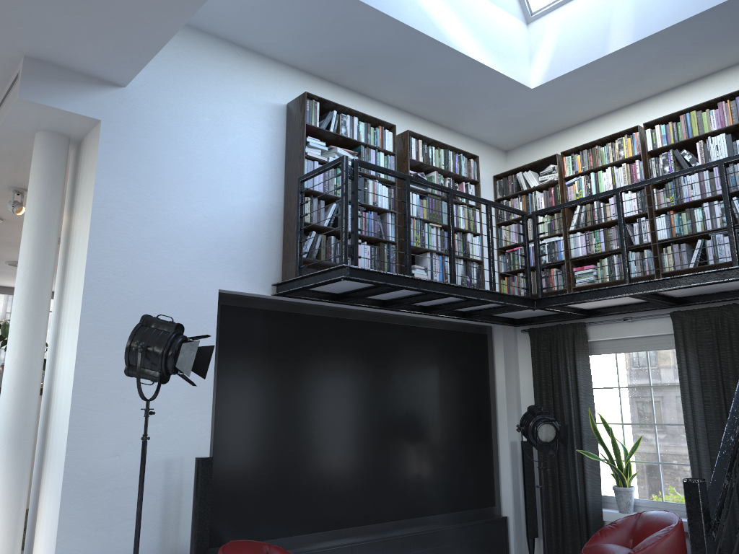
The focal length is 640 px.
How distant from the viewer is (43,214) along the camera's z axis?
4550mm

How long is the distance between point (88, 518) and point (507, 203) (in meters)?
5.08

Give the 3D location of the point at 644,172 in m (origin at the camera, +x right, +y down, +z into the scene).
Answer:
(2.57, -0.74, 5.96)

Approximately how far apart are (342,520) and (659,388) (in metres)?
3.15

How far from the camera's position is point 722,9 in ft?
16.2

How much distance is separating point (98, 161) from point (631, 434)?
5.25 metres

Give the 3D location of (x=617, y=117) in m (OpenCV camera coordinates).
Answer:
(2.55, -1.37, 6.57)

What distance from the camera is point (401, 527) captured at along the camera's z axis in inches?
225

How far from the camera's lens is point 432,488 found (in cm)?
604

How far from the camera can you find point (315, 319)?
18.2ft

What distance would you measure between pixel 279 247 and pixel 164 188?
1045 millimetres

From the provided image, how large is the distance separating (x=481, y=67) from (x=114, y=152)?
3.22 m

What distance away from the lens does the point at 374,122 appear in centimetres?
598

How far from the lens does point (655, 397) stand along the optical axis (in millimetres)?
5977

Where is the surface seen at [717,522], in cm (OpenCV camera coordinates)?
(86, 67, 158)

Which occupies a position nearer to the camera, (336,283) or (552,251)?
(336,283)

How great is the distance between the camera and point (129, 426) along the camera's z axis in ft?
14.0

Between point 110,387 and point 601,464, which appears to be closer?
point 110,387

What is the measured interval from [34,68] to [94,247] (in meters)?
1.26

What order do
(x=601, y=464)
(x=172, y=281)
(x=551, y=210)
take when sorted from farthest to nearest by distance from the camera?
(x=601, y=464) → (x=551, y=210) → (x=172, y=281)

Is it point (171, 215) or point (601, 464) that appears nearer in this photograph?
point (171, 215)

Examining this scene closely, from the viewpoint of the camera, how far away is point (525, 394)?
22.7 feet

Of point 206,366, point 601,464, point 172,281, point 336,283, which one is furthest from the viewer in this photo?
point 601,464
